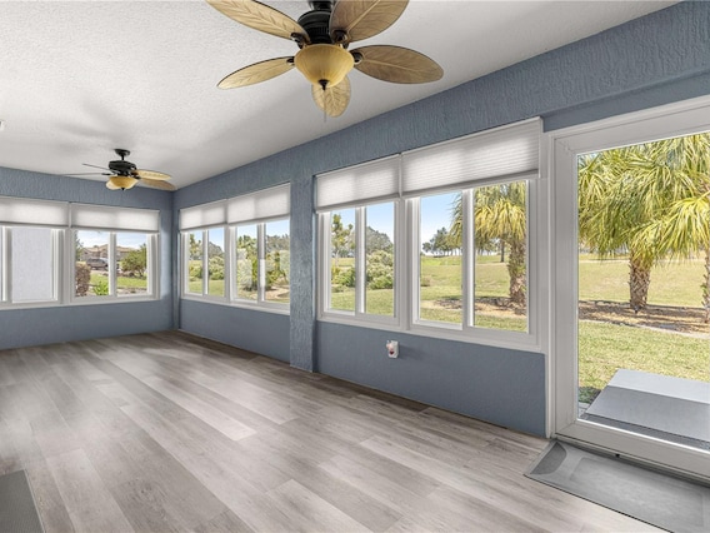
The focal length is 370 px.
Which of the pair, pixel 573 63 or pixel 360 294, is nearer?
pixel 573 63

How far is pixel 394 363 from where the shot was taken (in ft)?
11.8

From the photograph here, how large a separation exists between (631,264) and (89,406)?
4393mm

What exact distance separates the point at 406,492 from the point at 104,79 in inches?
141

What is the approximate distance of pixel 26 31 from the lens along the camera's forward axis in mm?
2287

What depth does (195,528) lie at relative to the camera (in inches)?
68.9

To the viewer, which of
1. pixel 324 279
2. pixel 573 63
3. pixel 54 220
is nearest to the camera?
pixel 573 63

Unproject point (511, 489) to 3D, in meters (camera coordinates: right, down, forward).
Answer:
(0.86, 1.23, 2.07)

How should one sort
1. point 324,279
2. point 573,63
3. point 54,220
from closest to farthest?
point 573,63, point 324,279, point 54,220

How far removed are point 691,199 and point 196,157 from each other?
5.14 m

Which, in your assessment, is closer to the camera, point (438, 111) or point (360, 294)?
point (438, 111)

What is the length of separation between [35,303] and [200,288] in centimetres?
238

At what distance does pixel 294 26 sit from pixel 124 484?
257 cm

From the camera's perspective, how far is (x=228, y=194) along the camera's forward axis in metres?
5.85

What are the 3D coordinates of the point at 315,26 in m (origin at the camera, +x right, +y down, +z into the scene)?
(-0.20, -1.20, 1.87)

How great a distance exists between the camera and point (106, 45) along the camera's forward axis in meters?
2.44

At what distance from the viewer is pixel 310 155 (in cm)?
446

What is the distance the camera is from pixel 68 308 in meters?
6.01

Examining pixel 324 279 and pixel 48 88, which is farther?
pixel 324 279

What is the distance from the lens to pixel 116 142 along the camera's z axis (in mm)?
4377

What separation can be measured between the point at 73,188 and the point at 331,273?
4810mm

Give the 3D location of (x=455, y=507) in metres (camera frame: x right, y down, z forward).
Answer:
(0.51, 1.23, 1.92)

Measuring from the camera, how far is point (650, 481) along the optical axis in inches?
84.5
